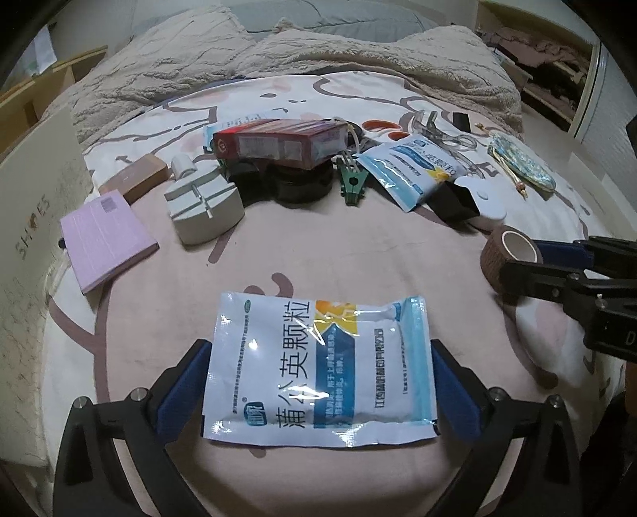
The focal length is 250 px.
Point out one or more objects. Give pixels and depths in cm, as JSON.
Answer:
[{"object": "medicine sachet", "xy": [318, 366], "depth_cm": 9.2}]

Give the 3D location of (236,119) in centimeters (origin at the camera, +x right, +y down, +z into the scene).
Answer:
(-9.3, -18.0, 23.5)

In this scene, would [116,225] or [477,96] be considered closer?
[116,225]

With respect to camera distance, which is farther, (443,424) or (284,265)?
(284,265)

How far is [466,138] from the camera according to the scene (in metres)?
0.213

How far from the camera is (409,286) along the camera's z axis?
126 millimetres

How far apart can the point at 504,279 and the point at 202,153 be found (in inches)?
10.79

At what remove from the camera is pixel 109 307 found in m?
0.111

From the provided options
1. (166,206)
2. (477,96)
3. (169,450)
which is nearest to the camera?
(169,450)

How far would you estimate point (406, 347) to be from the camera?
96 mm

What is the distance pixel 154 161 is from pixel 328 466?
0.284m

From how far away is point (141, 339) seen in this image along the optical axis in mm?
104

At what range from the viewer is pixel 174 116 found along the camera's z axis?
280 mm

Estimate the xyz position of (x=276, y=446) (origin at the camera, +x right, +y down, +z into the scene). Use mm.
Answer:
(-16, 71, 82)

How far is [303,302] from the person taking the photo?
0.108 meters

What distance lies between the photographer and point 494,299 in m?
0.120

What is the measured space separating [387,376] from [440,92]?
51.6 cm

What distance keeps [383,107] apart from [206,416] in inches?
14.92
